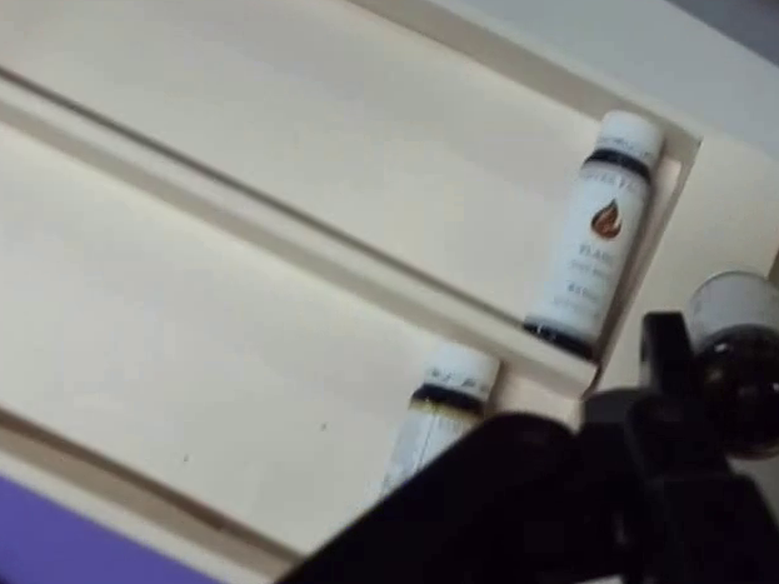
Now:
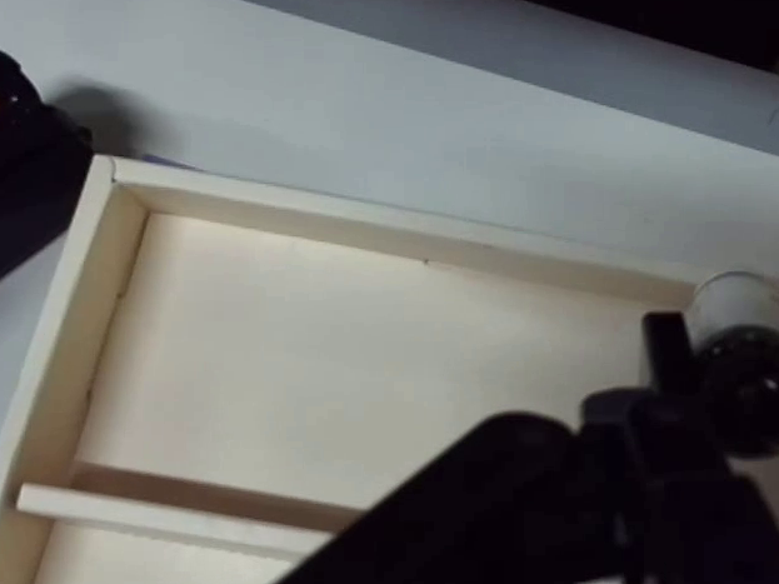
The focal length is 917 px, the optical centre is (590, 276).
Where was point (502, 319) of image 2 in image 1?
[313, 21]
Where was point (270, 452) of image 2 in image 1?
[84, 69]
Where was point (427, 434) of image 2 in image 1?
[219, 93]
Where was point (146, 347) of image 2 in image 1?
out of view
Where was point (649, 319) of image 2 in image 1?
on the gripper
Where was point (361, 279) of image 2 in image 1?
out of view
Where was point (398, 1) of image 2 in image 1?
out of view
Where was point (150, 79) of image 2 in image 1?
out of view
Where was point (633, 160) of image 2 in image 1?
out of view
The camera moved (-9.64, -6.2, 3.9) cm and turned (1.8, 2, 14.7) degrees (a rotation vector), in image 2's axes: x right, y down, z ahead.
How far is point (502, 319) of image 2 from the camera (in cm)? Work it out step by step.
Match in image 1: (313, 21)
Lens distortion: small
Corrected for the turn = (313, 21) rotated by (-1.8, -2, -14.7) degrees = (228, 131)
Shift in x = 228 - 502 = -274 px
Pixels from centre = 228 - 590 = -362 px
Depth = (focal length * move right - pixels from centre * move ahead) / shift = (917 * (-9.64) - (-362) * 3.9) / (-274) = (-8839.88 - (-1411.8)) / (-274) = -7428.08 / (-274) = 27.1 cm
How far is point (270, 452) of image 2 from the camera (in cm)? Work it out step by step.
Match in image 1: (84, 69)
Lens distortion: small
Corrected for the turn = (84, 69) rotated by (-1.8, -2, -14.7) degrees = (11, 236)
Shift in x = 11 - 270 = -259 px
Pixels from centre = 11 - 590 = -579 px
Depth = (focal length * move right - pixels from centre * move ahead) / shift = (917 * (-9.64) - (-579) * 3.9) / (-259) = (-8839.88 - (-2258.1)) / (-259) = -6581.78 / (-259) = 25.4 cm
